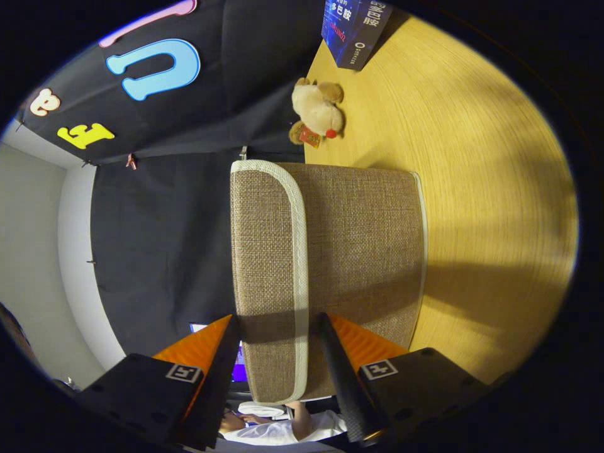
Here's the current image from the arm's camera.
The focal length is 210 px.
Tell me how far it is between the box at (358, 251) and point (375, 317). 7.2 cm
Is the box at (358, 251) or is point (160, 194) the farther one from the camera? point (160, 194)
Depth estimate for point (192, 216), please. 100.7 cm
